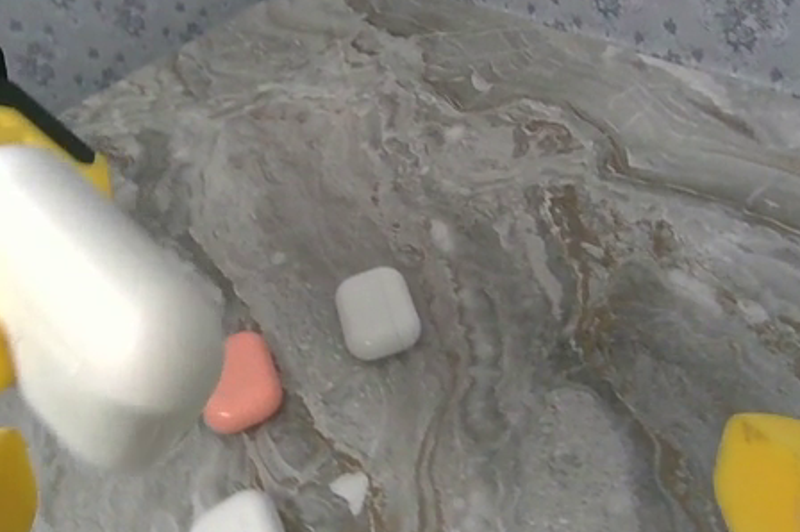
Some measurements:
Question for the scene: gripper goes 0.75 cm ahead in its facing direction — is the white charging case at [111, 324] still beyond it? yep
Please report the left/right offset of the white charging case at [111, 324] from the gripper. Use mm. 40 mm left.
